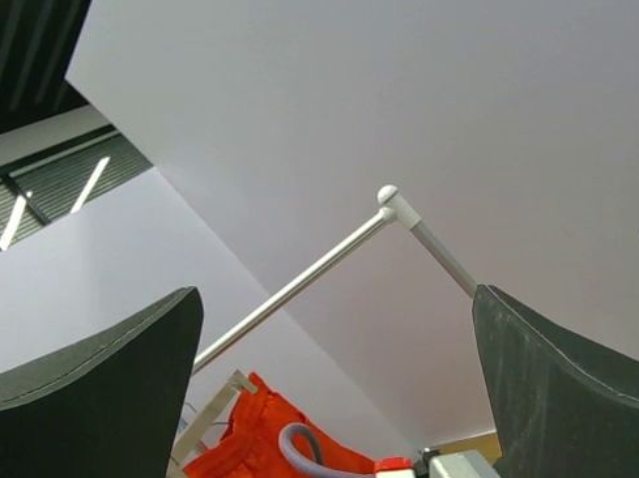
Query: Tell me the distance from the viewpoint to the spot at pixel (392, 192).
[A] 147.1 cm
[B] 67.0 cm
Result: B
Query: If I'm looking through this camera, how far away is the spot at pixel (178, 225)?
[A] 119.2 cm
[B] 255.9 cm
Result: A
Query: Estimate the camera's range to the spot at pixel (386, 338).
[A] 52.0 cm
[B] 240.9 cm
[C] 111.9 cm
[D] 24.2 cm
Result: C
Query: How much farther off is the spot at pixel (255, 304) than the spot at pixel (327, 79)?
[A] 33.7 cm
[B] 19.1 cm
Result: A
